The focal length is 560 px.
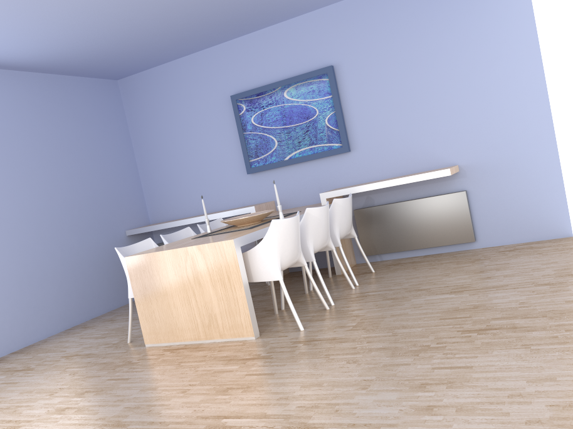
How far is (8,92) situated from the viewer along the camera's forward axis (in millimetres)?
5618

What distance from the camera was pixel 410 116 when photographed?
18.0 feet

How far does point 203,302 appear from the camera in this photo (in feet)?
13.2

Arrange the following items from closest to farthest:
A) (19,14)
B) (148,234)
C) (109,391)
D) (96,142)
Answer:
(109,391) < (19,14) < (96,142) < (148,234)

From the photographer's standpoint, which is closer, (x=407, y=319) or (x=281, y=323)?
(x=407, y=319)

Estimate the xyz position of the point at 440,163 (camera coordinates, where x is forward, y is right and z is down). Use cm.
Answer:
(543, 151, -51)

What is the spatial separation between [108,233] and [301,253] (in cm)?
312

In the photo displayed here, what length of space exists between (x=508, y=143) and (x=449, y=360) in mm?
3033

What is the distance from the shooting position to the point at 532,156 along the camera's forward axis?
506 cm

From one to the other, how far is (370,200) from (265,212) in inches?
57.1

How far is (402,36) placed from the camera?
541 centimetres

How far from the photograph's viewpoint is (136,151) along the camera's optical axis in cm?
706

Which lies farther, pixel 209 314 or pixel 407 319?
pixel 209 314

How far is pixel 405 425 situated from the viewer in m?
2.18

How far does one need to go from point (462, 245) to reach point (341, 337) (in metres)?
2.44

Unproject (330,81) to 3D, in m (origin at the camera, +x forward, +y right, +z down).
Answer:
(5.73, 0.46, -1.37)

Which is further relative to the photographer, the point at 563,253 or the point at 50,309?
the point at 50,309

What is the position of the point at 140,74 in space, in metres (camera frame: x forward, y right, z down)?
(6.86, -1.79, -1.71)

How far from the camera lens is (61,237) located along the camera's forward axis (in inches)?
232

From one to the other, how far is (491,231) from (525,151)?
817 mm

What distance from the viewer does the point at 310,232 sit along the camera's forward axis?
4435 mm

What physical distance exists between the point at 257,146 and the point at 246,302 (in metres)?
2.72

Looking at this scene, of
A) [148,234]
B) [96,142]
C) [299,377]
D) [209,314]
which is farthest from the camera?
[148,234]
